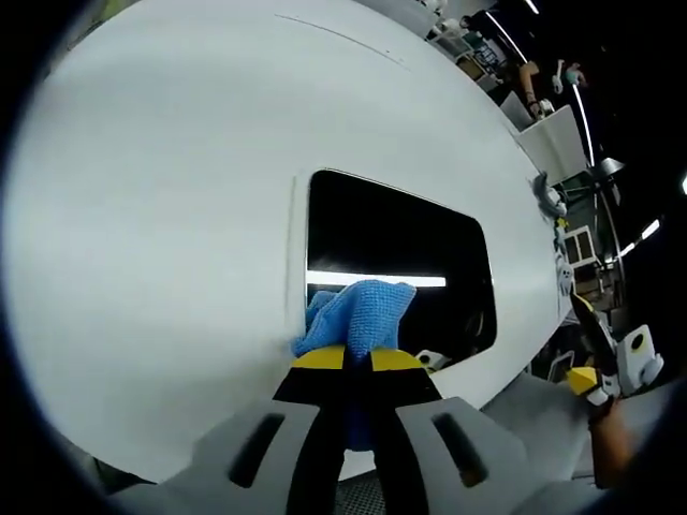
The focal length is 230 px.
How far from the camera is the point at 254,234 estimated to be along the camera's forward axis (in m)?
0.130

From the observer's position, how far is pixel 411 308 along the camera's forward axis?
172 millimetres

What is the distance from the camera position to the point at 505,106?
97.6cm

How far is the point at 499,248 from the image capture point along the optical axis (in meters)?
0.297

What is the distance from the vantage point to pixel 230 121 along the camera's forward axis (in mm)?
138

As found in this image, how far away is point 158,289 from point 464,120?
0.582m

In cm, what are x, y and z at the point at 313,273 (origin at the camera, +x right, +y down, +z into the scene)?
(-2.4, 1.1, 14.1)

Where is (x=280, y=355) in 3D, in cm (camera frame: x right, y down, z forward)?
(-4.2, 5.8, 12.0)

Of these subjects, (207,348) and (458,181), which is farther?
(458,181)

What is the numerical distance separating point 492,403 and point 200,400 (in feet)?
1.061

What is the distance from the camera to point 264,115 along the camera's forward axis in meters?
0.155

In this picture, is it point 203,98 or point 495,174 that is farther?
point 495,174

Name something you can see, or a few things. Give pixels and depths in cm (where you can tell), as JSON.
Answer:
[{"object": "blue cleaning cloth", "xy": [354, 313], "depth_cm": 11.8}, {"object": "big white table", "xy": [161, 182]}, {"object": "dark rectangular mirror", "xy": [397, 263]}]

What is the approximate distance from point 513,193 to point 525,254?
0.547 ft

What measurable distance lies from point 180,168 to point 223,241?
0.064 meters

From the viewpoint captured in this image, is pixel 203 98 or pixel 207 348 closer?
pixel 207 348

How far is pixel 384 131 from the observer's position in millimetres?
225

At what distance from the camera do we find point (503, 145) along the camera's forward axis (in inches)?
22.51
